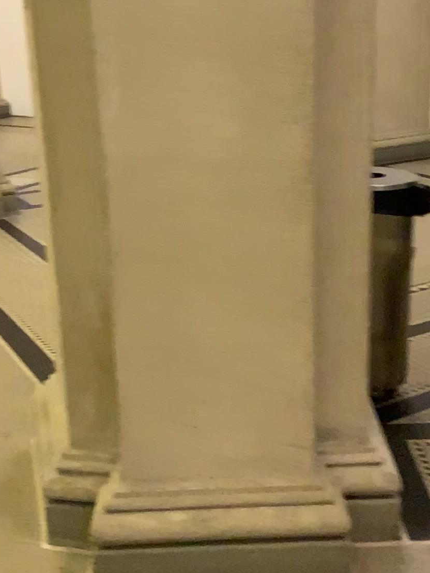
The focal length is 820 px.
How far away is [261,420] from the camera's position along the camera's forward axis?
7.39ft

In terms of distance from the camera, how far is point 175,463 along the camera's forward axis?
2296mm

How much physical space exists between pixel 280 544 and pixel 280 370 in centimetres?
48

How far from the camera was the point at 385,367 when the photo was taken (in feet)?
11.4

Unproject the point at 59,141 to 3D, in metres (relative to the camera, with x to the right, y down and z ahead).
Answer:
(-0.42, -0.39, 2.24)

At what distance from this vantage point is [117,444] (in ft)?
7.56

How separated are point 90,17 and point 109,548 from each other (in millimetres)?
1397

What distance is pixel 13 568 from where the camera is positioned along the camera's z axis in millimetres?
2432

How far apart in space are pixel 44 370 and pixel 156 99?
2.03m

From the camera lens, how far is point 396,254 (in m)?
3.11

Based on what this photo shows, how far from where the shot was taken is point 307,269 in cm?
211

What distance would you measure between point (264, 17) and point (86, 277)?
2.87ft

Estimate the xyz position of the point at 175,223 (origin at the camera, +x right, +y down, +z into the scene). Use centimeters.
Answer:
(-10, -16, 207)

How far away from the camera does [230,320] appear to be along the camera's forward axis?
7.07 feet

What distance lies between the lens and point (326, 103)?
2103 mm

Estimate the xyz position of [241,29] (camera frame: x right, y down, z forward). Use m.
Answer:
(0.06, -0.61, 1.91)
